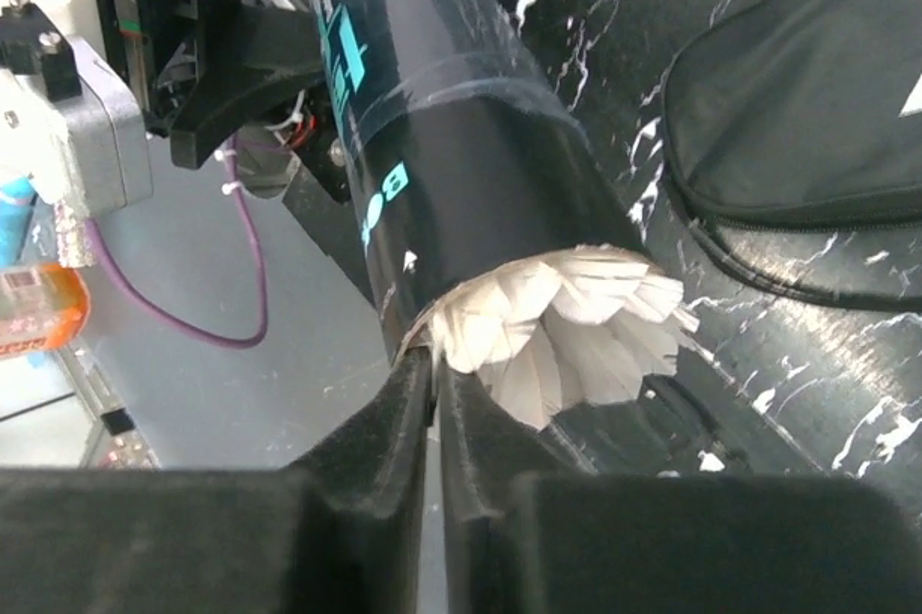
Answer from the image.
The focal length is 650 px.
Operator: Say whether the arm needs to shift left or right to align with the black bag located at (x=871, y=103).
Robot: right
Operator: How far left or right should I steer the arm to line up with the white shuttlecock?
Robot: right by 3.1 centimeters
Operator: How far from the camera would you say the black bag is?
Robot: 26.9 centimeters
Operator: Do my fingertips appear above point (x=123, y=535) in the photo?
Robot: yes
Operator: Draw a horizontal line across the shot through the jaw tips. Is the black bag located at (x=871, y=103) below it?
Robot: no
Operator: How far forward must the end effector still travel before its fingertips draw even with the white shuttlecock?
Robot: 0.7 centimeters
